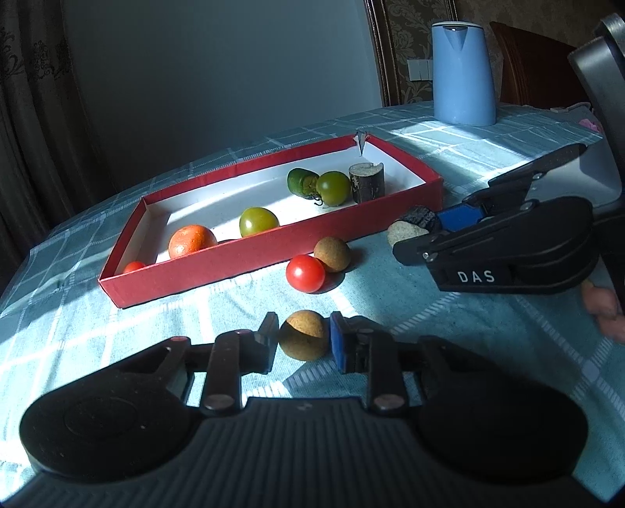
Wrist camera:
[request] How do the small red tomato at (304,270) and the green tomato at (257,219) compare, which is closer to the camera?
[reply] That would be the small red tomato.
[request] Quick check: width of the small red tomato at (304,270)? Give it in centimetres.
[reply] 2.7 cm
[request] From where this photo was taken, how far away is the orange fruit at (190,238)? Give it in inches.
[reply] About 8.9 in.
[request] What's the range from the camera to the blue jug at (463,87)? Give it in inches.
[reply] I'd say 18.3 in.
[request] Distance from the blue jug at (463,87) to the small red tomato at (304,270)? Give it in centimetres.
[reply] approx 54.5 cm
